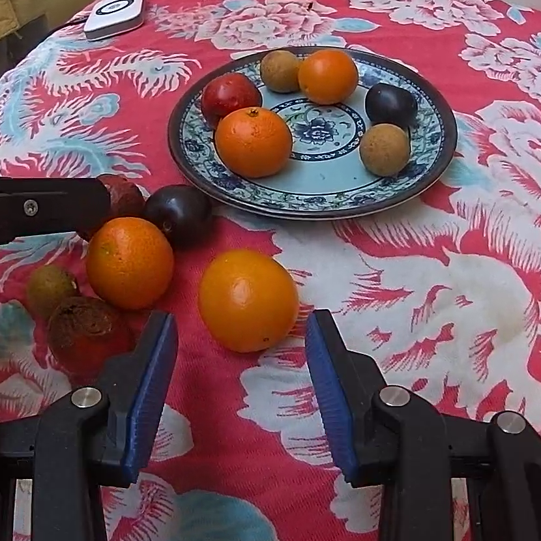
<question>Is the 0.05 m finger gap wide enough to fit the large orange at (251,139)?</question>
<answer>yes</answer>
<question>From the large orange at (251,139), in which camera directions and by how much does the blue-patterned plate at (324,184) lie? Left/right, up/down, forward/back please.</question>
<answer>right 0.033 m / down 0.018 m / forward 0.009 m</answer>
